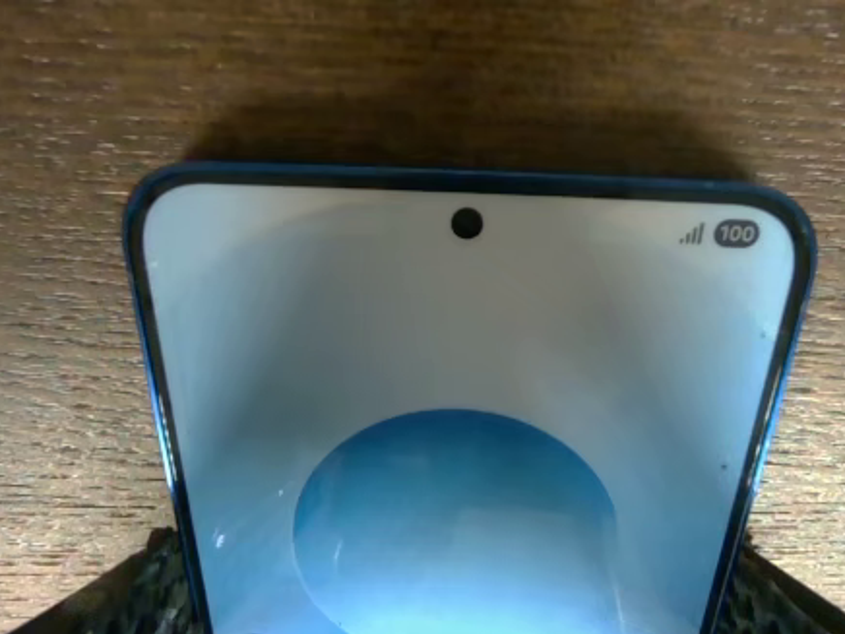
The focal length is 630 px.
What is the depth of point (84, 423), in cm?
9.0
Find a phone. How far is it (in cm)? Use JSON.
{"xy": [471, 351], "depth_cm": 7.2}
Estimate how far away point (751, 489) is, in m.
0.08
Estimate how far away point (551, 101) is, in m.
0.07
